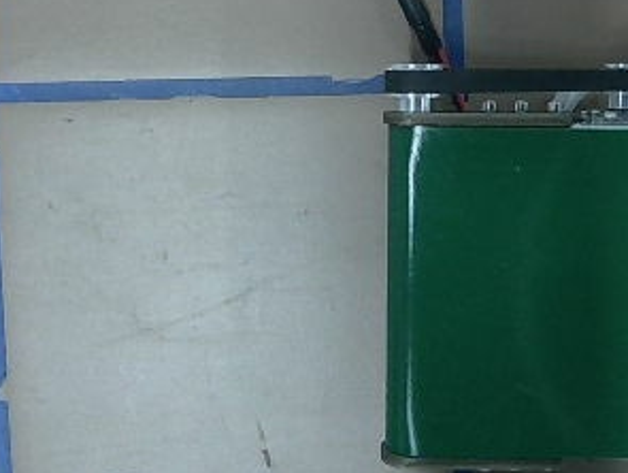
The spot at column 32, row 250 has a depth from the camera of 0.517 m.
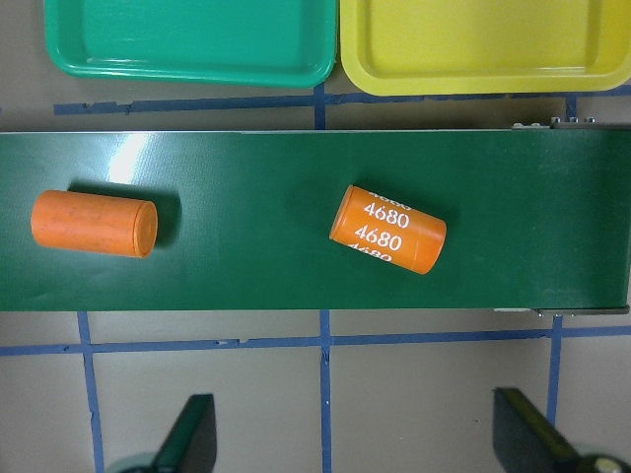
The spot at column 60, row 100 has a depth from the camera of 0.428 m.
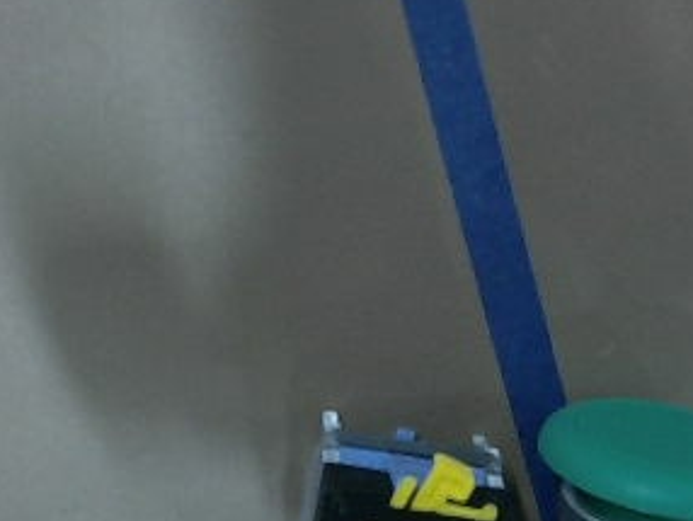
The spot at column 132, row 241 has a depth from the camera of 0.191 m.
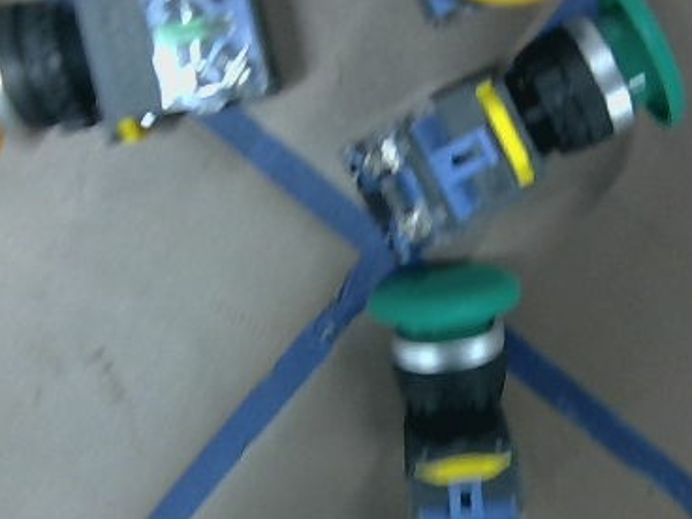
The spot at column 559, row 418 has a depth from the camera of 0.248 m.
